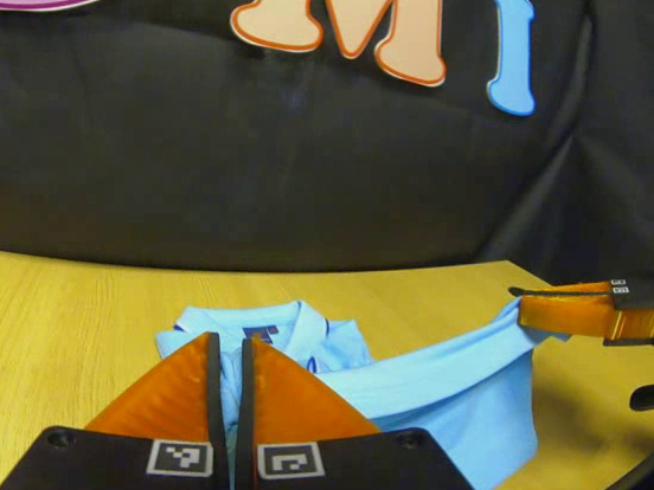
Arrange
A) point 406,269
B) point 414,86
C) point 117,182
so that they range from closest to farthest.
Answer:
point 117,182
point 414,86
point 406,269

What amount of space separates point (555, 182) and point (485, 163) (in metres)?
0.296

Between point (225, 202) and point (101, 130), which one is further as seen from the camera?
point (225, 202)

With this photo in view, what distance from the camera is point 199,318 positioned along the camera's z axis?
37.1 centimetres

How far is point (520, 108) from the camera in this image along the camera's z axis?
1.915 feet

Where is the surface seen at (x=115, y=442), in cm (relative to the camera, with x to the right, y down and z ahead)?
(-4.3, 5.4, 6.6)

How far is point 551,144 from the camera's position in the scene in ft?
2.237

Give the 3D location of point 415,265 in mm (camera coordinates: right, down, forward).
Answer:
(150, 43, 631)

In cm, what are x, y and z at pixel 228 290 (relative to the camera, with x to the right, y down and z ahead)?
(-11.8, 6.5, 45.0)

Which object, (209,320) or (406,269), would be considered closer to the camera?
(209,320)

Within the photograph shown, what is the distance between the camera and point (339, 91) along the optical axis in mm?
422

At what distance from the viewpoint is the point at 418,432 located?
0.083 metres

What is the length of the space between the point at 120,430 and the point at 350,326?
351 mm

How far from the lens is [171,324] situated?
35.8 centimetres

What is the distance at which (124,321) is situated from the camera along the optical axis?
0.335m

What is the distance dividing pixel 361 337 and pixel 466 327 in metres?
0.162

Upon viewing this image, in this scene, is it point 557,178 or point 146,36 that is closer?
point 146,36

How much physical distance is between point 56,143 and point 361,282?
1.465ft

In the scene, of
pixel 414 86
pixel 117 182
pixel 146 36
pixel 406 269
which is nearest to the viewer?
pixel 146 36

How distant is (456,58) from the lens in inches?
18.85

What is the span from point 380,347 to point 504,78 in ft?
1.676

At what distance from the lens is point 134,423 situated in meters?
0.081

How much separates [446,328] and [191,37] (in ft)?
1.609
